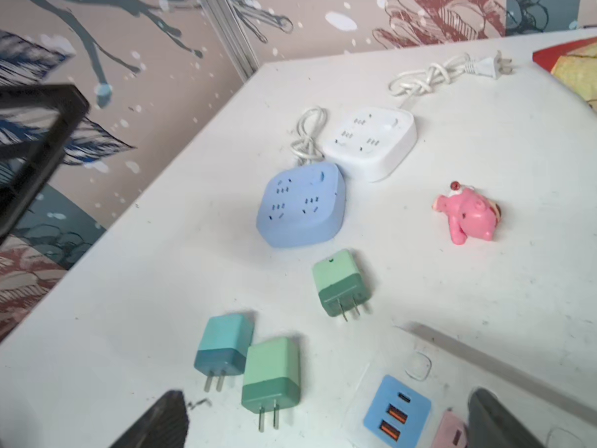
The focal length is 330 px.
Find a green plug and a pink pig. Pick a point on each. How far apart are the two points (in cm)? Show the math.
Green plug: pixel (339, 283), depth ≈ 29.3 cm
Pink pig: pixel (471, 212), depth ≈ 28.4 cm
Gap across the image ≈ 12.6 cm
Depth gap = 29.3 - 28.4 = 0.9 cm
Straight-line distance = √(gap across the image² + depth gap²) = √(12.6² + 0.9²) = 12.6 cm
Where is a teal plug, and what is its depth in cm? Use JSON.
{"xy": [227, 336], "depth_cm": 30.2}
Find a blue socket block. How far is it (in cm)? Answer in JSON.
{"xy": [299, 216], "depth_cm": 36.0}
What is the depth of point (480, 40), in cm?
49.9
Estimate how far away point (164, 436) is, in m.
0.08
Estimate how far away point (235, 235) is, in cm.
42.8
